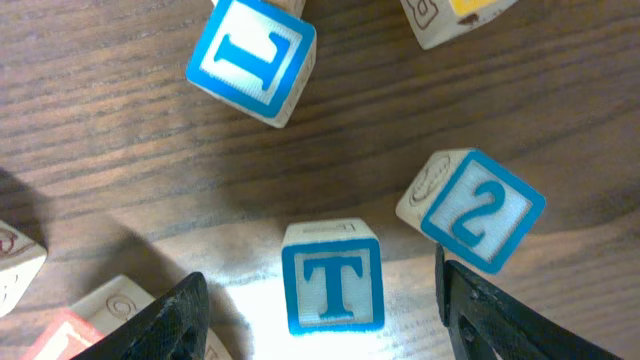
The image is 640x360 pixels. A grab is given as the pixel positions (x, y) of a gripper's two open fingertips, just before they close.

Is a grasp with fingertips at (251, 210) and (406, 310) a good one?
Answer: Yes

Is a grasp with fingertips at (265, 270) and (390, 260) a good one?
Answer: Yes

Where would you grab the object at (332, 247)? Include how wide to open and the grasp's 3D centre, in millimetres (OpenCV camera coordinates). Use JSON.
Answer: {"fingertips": [[258, 266], [397, 259]], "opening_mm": 52, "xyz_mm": [4, 32, 122]}

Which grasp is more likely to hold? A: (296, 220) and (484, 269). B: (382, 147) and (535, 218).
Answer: B

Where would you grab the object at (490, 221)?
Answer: [[357, 172], [542, 222]]

